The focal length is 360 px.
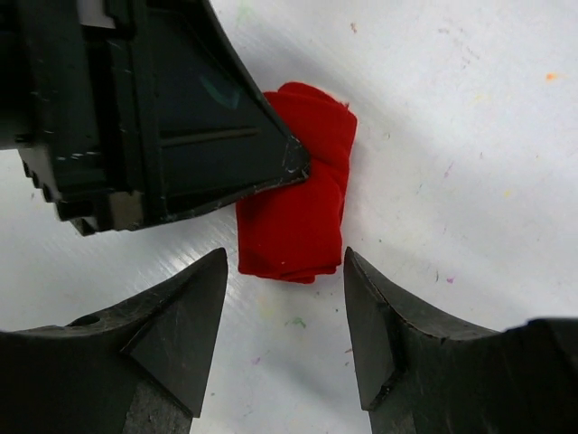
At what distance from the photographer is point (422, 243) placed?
0.185m

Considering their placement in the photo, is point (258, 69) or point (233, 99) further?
point (258, 69)

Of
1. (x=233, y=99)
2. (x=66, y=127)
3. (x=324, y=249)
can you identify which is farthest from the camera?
(x=324, y=249)

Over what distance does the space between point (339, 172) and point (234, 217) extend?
6.5cm

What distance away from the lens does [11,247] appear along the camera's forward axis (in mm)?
203

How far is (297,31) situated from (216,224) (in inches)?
4.65

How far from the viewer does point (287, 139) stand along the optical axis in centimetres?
14.8

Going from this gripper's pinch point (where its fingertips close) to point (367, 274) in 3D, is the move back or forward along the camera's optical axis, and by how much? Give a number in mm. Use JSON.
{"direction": "back", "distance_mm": 38}

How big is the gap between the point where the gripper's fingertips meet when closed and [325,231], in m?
0.022

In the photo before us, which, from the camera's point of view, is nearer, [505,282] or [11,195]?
[505,282]

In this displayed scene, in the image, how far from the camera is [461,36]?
0.631ft

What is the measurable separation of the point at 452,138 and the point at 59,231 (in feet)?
0.739

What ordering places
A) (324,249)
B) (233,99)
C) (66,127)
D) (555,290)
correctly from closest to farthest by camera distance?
(66,127) → (233,99) → (324,249) → (555,290)

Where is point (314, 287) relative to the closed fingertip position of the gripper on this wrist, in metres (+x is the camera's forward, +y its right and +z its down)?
(0.038, 0.015, 0.020)

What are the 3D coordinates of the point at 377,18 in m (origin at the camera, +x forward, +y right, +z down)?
(0.197, 0.046, -0.110)

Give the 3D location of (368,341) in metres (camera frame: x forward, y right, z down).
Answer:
(0.094, 0.019, 0.033)

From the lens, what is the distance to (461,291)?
181mm

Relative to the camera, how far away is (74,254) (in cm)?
20.0

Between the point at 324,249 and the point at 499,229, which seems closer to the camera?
the point at 324,249

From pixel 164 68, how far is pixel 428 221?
143 millimetres

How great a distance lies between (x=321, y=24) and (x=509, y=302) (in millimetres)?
180

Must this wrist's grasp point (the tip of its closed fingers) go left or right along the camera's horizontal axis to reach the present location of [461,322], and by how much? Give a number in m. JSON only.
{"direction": "right", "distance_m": 0.041}

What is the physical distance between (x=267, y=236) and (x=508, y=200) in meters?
0.127

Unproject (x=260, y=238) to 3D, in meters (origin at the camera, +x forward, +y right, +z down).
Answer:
(0.154, -0.016, 0.010)

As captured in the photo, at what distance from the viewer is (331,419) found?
0.593 feet

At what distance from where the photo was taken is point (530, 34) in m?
0.189

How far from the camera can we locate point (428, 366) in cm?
5.3
